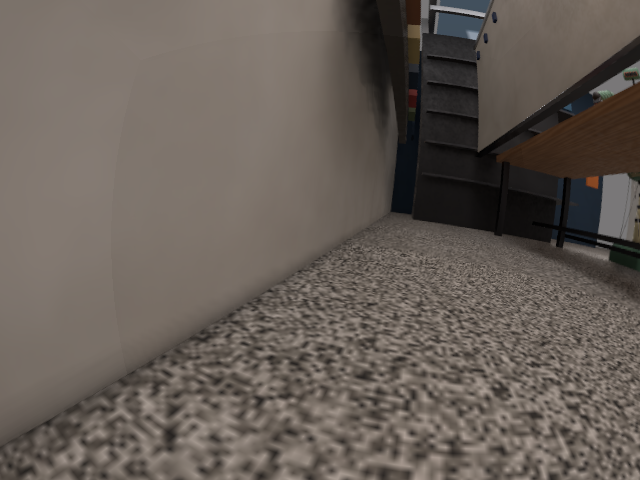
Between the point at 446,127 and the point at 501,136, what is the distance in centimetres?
124.5

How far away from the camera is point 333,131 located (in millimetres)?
696

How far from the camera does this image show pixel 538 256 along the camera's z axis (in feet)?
4.022

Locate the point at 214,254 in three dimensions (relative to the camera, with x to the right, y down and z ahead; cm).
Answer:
(-13.0, 1.8, 30.9)

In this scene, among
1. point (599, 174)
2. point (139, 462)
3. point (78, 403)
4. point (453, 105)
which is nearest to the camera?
point (139, 462)

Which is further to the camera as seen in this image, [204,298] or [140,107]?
[204,298]

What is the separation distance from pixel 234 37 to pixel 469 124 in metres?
3.318

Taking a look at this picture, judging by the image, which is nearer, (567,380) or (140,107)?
(140,107)

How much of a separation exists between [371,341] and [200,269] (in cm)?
23.1

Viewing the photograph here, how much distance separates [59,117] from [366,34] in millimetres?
1258

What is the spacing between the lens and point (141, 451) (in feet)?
0.375

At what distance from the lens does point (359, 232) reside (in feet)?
4.492

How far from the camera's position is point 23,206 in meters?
0.092

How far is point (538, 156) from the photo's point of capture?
1660mm

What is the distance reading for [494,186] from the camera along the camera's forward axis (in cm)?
264.8

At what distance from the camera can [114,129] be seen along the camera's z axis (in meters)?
0.152

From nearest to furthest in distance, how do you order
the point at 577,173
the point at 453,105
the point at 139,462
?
the point at 139,462 → the point at 577,173 → the point at 453,105

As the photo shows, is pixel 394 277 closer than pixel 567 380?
No

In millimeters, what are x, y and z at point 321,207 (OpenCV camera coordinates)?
(4, -85, 695)

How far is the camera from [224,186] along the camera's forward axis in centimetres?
30.7

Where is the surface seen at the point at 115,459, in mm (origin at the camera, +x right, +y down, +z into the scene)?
(-140, 151, 97)

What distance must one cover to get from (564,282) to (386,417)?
0.957 m

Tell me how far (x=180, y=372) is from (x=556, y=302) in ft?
2.577
